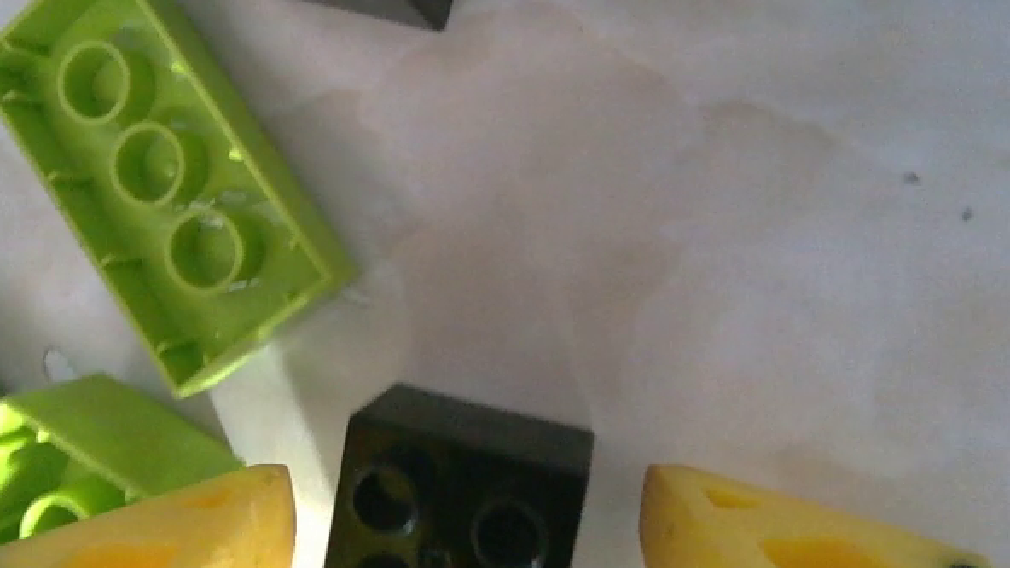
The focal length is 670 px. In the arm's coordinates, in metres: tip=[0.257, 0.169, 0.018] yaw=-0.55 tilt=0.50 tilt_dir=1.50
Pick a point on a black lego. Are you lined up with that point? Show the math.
Black lego: at (458, 527)
Spot straight below the gripper: (468, 499)
Gap right in the picture ≈ 0.002 m
Gap up in the picture ≈ 0.000 m
Picture right, in the arm's axes = (cos(yaw), sin(yaw)) = (cos(-0.55), sin(-0.55)) = (0.853, -0.523)
Picture up, in the arm's axes = (-sin(yaw), cos(yaw)) = (0.523, 0.853)
Move = gap right * picture right + gap up * picture up = 0.002 * (0.853, -0.523) + 0.000 * (0.523, 0.853) = (0.002, -0.001) m
Target = tip + move = (0.257, 0.169) + (0.002, -0.001) = (0.259, 0.168) m
Distance to move = sqrt(0.002^2 + (-0.001)^2) = 0.002 m
Lined up (within 0.02 m)? 0.002 < 0.02, so yes
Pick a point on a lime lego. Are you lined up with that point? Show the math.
Lime lego: at (159, 169)
Spot straight below the gripper: (468, 499)
Gap right in the picture ≈ -0.049 m
Gap up in the picture ≈ 0.047 m
Picture right, in the arm's axes = (cos(yaw), sin(yaw)) = (cos(-0.55), sin(-0.55)) = (0.853, -0.523)
Picture up, in the arm's axes = (-sin(yaw), cos(yaw)) = (0.523, 0.853)
Move = gap right * picture right + gap up * picture up = -0.049 * (0.853, -0.523) + 0.047 * (0.523, 0.853) = (-0.017, 0.066) m
Target = tip + move = (0.257, 0.169) + (-0.017, 0.066) = (0.240, 0.235) m
Distance to move = sqrt((-0.017)^2 + 0.066^2) = 0.068 m
Lined up (within 0.02 m)? 0.068 >= 0.02, so no
